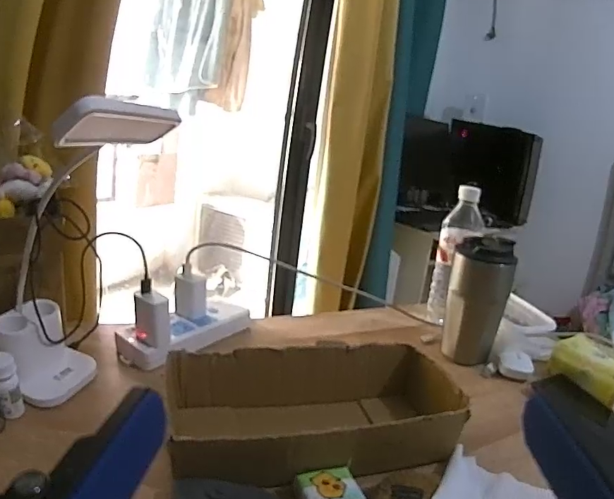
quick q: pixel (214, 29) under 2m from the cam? yes
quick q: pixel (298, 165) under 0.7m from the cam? no
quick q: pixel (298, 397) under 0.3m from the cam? no
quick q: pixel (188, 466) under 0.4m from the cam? yes
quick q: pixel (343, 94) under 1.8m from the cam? yes
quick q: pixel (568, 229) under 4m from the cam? yes
